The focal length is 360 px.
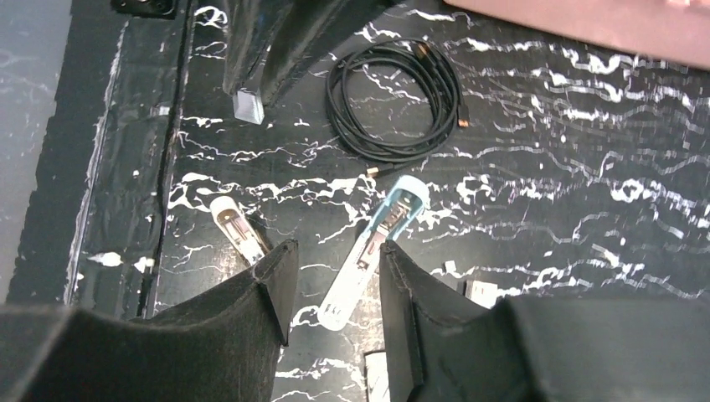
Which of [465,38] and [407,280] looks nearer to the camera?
[407,280]

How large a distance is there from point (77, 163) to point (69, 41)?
14.5cm

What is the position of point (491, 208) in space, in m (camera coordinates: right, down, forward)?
(0.152, 0.005, 0.407)

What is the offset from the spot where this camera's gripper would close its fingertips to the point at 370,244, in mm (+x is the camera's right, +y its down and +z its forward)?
(22, 21, 196)

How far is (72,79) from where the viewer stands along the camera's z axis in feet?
1.277

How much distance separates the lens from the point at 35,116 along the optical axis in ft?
1.236

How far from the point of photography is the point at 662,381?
0.098 ft

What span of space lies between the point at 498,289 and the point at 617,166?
0.220 metres

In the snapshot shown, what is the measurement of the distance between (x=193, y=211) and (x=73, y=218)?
11.6cm

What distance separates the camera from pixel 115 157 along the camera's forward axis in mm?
378

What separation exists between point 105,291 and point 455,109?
410 millimetres

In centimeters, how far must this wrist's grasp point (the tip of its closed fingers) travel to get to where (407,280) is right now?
5.7

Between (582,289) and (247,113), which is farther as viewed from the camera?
(582,289)

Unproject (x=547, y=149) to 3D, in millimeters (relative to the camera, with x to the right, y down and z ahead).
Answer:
(230, -66, 431)

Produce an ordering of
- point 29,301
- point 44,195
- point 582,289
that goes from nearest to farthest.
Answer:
point 29,301 → point 44,195 → point 582,289

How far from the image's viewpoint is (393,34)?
44.3 centimetres

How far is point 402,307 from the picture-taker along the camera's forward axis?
0.081 meters

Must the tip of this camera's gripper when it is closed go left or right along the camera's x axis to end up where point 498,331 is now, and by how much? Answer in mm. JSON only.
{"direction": "right", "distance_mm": 23}

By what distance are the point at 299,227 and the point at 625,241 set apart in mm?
373

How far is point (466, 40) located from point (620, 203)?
270 millimetres

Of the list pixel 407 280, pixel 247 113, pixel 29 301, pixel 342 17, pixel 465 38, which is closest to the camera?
pixel 407 280

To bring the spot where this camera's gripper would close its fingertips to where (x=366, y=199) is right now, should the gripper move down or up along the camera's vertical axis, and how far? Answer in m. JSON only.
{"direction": "up", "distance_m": 0.023}

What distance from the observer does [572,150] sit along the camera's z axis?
434 mm

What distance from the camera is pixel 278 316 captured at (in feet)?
0.353

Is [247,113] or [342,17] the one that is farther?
[247,113]

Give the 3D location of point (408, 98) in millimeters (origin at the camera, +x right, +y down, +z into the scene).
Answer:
(62, -125, 426)

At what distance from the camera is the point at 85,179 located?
36.7 cm
